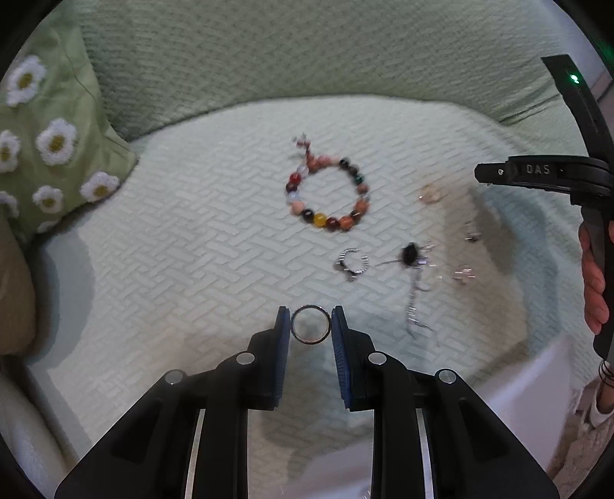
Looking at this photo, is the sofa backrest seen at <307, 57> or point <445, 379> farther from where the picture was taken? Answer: The sofa backrest seen at <307, 57>
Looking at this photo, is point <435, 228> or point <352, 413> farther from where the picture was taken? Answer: Point <435, 228>
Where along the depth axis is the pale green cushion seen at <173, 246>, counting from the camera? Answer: Approx. 180 mm
